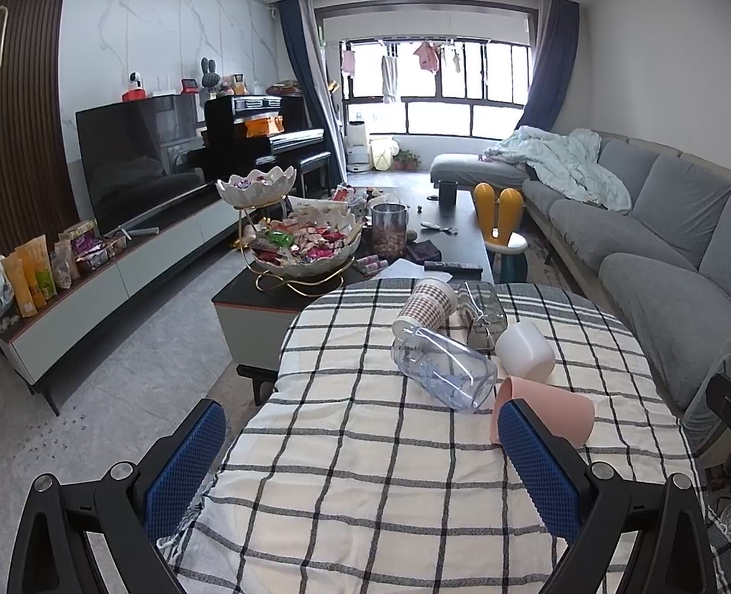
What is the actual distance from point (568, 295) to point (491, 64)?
14.868ft

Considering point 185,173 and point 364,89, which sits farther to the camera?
point 364,89

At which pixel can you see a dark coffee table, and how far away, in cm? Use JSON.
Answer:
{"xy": [462, 243], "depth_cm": 103.0}

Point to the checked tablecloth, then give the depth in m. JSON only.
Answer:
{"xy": [366, 481], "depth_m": 0.290}

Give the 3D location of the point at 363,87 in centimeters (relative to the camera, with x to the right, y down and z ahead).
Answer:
(-1.8, -293.0, 394.8)

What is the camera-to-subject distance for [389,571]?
0.679ft

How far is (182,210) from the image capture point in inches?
70.54

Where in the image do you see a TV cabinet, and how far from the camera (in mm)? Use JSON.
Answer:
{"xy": [124, 276], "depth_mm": 1250}

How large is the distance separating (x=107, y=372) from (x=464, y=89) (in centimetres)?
491.0

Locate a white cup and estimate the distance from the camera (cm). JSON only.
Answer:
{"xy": [527, 349], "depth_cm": 37.1}

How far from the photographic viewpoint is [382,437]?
1.109ft

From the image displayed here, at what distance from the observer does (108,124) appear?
1.176 m

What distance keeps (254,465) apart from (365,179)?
13.345 ft

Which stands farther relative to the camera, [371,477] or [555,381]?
[555,381]

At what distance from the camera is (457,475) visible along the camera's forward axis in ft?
0.947

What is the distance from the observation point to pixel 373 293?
595 millimetres

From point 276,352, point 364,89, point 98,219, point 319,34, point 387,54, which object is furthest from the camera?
point 364,89

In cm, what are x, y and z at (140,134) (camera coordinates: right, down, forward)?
(-131.5, -97.2, 143.0)

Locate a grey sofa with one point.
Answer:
(688, 238)

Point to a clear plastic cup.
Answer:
[444,368]

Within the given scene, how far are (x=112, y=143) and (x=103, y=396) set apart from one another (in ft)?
4.261

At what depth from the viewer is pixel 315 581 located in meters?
0.198

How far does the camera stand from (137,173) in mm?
1487
